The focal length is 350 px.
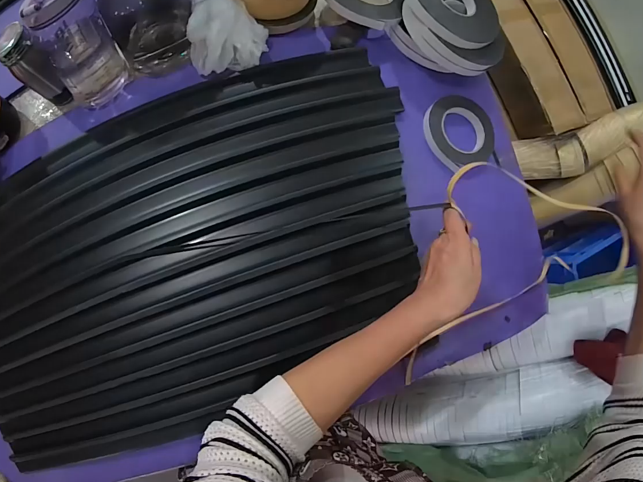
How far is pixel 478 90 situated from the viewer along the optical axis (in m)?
0.546

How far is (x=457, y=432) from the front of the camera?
79.0cm

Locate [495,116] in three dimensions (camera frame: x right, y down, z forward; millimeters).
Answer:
(309, -234, 555)

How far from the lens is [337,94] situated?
18.85 inches

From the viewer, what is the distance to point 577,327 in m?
0.660

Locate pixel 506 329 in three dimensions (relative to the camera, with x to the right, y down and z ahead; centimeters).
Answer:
(32.4, 14.8, 54.0)

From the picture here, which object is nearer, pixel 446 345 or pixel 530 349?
pixel 446 345

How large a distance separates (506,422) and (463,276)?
69.7 cm

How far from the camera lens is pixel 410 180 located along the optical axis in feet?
1.650

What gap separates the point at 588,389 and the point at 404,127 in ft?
2.554

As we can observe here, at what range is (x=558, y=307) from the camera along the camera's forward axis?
2.276ft

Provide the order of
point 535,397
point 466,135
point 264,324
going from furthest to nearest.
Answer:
point 535,397 > point 466,135 > point 264,324

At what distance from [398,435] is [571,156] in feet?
3.414

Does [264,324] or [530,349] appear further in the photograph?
[530,349]

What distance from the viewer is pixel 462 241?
1.038ft

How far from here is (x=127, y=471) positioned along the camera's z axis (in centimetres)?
41.5

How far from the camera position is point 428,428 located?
83.1 cm

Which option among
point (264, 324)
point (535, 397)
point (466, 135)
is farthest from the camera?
point (535, 397)

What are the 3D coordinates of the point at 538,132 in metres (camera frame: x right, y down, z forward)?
(0.718, -0.385, 0.986)

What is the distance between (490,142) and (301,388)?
1.595 feet

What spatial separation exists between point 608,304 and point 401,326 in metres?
0.700

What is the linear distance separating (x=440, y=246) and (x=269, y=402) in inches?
8.29
